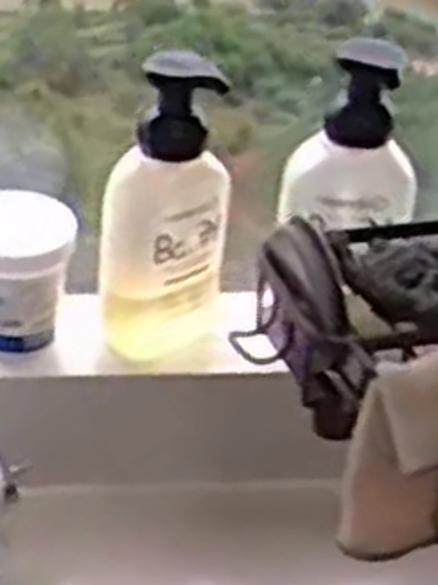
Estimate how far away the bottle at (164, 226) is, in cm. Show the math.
Edge pixels: (182, 50), (150, 365)
Actual span ~ 20.9 cm
Span in the image = sqrt((182 - 150)**2 + (365 - 50)**2) = 317 px
Focal length ~ 1340 px
Distance from the camera = focal length * actual span / span in the image = 1340 * 20.9 / 317 = 88.3 cm
